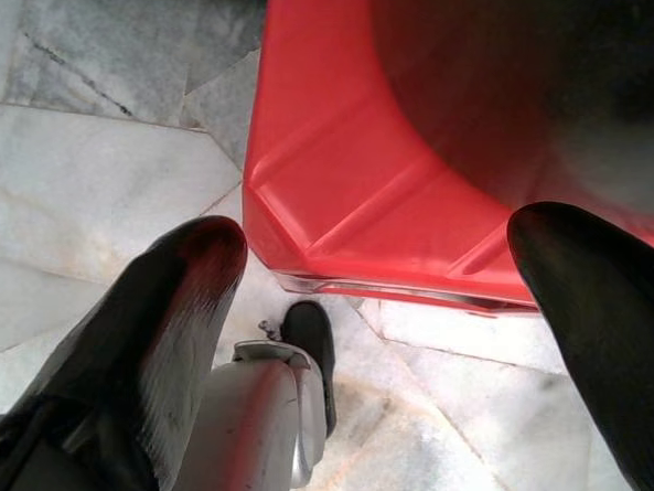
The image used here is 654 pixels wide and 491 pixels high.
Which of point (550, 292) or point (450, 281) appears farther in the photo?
point (450, 281)

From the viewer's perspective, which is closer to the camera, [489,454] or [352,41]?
[352,41]

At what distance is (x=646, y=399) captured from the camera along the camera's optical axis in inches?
2.57

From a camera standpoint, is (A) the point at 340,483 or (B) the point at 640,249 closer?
(B) the point at 640,249

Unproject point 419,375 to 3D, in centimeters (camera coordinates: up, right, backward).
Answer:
(-18.4, 13.1, -63.8)

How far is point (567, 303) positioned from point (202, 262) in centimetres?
6.7

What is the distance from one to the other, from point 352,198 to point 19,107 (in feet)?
2.267

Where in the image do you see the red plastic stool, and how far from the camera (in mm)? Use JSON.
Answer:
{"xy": [388, 161], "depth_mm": 218}

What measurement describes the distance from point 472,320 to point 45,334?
61.8 centimetres

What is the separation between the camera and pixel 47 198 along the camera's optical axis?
0.664 metres

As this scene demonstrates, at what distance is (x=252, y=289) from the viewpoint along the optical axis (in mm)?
649

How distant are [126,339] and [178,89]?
680mm

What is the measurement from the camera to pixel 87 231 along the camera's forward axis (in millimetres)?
658

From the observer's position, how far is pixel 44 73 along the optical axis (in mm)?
677

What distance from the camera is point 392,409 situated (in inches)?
25.11

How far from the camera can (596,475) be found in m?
0.627

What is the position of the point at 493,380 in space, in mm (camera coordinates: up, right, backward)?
(-189, 234, -635)

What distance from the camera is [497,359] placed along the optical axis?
635 millimetres
